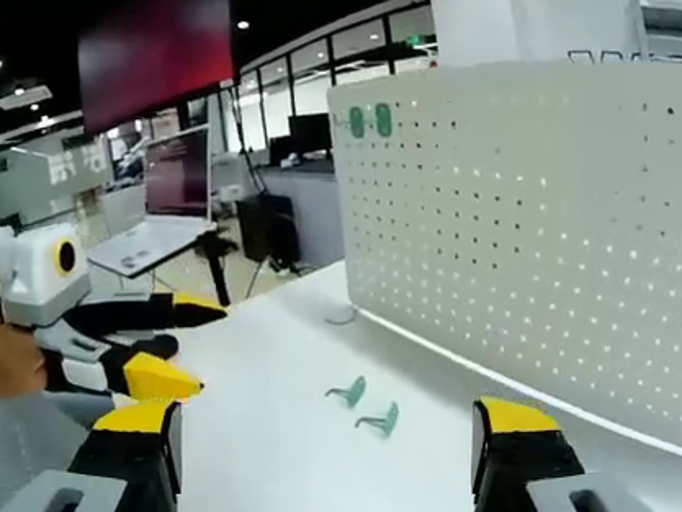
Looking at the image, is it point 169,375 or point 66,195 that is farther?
point 66,195

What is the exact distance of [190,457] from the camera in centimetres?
31.5

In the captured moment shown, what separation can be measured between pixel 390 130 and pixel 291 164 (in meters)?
2.54

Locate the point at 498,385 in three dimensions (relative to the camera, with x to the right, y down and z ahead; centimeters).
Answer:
(20.1, 16.5, 38.7)

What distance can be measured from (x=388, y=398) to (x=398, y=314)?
150mm

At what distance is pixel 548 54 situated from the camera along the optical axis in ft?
6.33

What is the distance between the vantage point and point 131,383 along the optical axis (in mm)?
178

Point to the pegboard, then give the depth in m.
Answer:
(584, 265), 0.272 m

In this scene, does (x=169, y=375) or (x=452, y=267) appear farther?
(x=452, y=267)

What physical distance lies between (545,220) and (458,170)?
0.11 m

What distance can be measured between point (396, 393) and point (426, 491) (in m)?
0.15

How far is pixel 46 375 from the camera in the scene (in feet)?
0.65

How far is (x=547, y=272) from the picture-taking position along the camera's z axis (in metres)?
0.31

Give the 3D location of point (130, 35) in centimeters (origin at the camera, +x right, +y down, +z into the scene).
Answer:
(-51.0, -53.6, 59.5)

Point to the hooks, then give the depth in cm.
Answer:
(388, 419), 34.9 cm

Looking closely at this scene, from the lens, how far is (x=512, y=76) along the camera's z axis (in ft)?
0.88

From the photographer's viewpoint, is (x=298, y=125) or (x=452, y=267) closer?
(x=452, y=267)

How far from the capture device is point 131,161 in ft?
13.16

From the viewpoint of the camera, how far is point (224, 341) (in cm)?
54.1

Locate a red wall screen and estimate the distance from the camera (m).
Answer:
[157,44], 0.580 m
